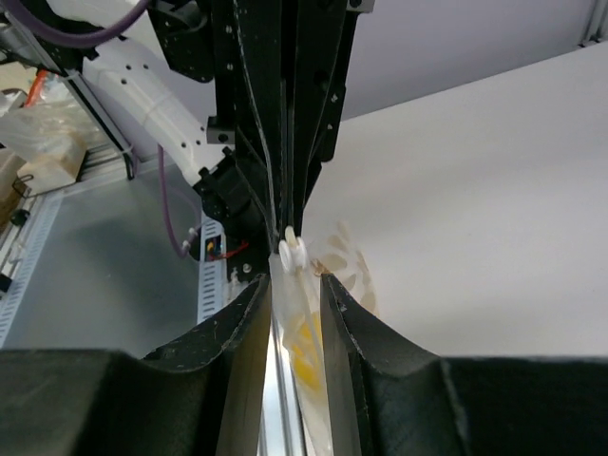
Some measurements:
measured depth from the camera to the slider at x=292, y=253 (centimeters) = 16.8
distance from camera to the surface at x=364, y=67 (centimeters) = 76.5
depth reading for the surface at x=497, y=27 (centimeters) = 73.9
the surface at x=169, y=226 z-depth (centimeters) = 67.3
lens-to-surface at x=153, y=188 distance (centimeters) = 77.2
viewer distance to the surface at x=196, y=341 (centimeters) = 8.2
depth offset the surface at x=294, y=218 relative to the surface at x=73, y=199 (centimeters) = -64.6
